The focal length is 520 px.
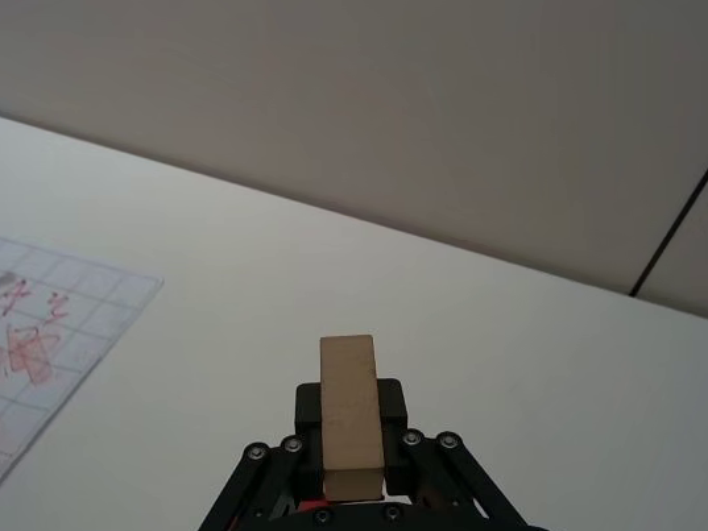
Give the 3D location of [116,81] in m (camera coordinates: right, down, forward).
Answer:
(-0.201, -0.156, 0.429)

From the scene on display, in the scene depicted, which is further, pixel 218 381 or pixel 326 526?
pixel 218 381

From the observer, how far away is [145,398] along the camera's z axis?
297mm

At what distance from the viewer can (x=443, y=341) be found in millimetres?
351

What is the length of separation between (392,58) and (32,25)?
0.30 meters

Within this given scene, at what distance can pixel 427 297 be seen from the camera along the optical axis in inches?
14.82

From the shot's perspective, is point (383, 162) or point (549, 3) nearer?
point (549, 3)

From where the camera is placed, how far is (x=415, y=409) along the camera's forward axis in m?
0.32

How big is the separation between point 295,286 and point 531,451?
184 millimetres

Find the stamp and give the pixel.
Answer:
[348, 411]

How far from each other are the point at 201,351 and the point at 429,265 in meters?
0.18

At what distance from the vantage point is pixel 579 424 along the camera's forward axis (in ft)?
1.05

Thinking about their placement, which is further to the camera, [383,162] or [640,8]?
[383,162]

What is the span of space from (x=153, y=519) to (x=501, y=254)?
12.46 inches

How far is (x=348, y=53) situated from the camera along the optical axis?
0.36 m

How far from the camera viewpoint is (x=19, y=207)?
0.40 meters

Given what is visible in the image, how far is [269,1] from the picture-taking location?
353 mm

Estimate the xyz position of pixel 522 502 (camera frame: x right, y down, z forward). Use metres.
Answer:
(0.092, 0.130, 0.285)
